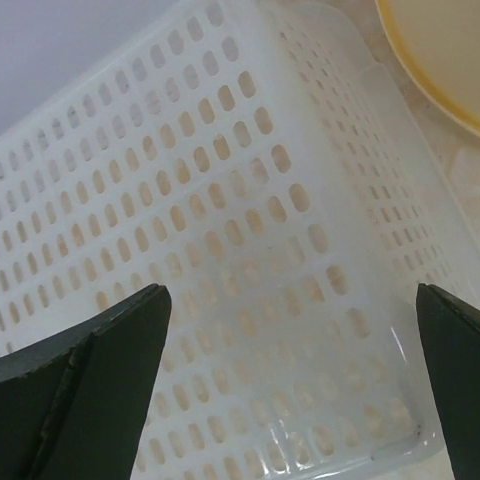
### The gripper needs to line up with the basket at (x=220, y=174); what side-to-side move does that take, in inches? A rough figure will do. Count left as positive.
1

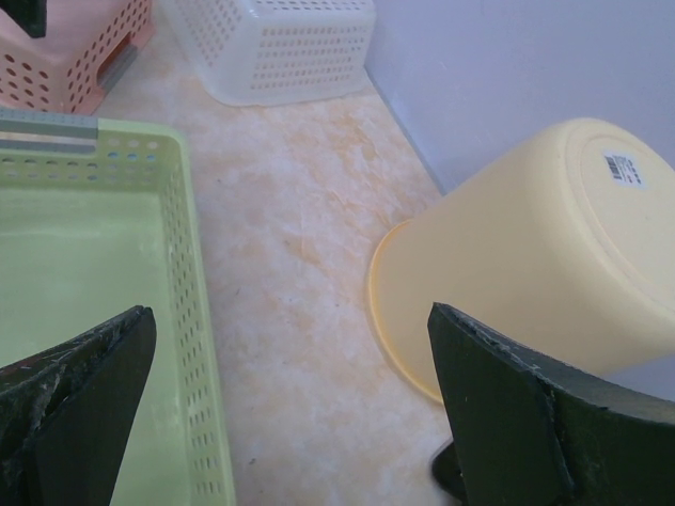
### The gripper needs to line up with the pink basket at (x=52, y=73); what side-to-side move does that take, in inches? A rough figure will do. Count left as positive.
8

